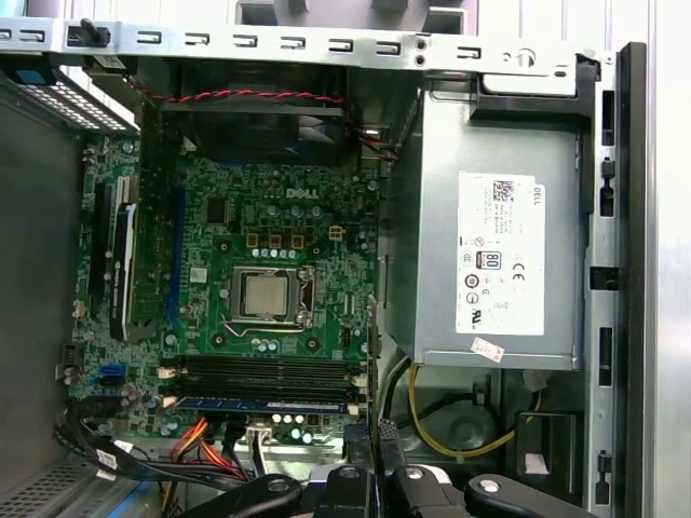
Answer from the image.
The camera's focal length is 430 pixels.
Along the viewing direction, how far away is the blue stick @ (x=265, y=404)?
~32.5 cm
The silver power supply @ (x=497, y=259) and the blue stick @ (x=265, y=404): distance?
~20.9 cm
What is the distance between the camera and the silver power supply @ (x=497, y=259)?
~20.6 cm
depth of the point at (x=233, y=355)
~34.1 cm
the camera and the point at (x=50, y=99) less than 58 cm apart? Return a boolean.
true
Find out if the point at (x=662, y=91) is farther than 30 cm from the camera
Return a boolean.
false
